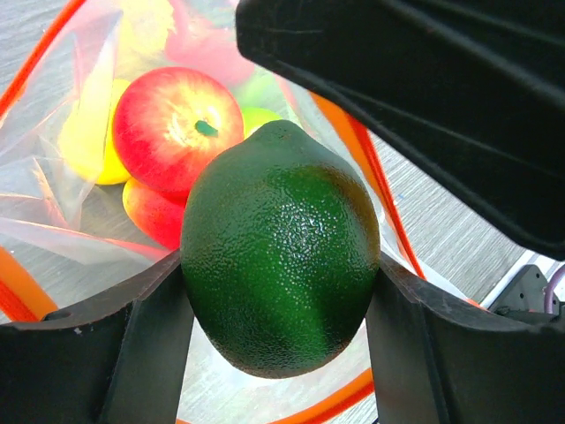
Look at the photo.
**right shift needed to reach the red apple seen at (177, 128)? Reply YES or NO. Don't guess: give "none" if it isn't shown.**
NO.

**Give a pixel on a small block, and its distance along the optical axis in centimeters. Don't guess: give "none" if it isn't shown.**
none

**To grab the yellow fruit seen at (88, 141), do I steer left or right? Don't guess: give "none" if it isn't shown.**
Left.

